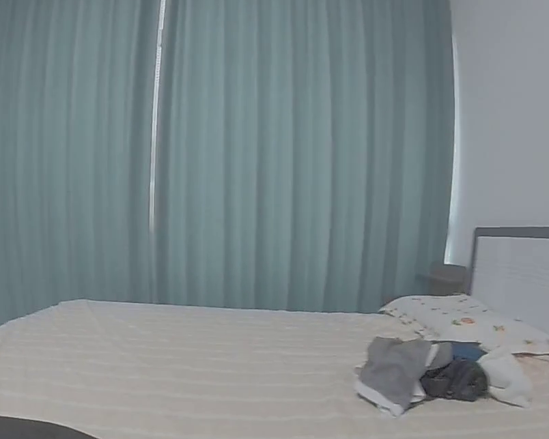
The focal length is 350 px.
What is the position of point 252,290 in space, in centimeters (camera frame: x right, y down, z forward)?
(-12.3, 39.4, 197.1)

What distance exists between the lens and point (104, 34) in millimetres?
2010

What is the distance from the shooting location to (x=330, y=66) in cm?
203.4

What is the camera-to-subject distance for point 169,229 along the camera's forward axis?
1.974 m

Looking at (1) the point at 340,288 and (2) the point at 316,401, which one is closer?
(2) the point at 316,401

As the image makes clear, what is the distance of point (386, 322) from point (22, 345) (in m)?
1.399

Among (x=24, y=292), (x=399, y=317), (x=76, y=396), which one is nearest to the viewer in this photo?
(x=76, y=396)

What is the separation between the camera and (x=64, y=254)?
194.2 centimetres

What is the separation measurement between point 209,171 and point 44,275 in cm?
120.6

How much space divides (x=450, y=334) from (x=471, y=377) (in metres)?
0.367

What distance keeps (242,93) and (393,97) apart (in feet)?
2.759

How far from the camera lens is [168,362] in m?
0.834

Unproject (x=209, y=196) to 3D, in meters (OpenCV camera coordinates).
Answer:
(-0.357, -0.135, 1.987)

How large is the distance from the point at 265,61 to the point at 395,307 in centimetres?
148.9

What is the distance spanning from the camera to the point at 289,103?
2.019 metres

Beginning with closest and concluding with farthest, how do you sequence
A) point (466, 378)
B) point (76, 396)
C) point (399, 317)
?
1. point (76, 396)
2. point (466, 378)
3. point (399, 317)

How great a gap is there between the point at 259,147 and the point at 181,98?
52.8 cm

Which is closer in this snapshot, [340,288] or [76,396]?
[76,396]

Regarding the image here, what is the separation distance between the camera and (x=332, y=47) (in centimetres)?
204.0

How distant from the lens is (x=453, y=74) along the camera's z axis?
205.0 centimetres

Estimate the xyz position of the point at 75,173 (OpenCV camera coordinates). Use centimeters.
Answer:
(-116.2, -32.5, 196.4)

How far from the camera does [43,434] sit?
0.386 meters

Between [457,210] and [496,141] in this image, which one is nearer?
[496,141]
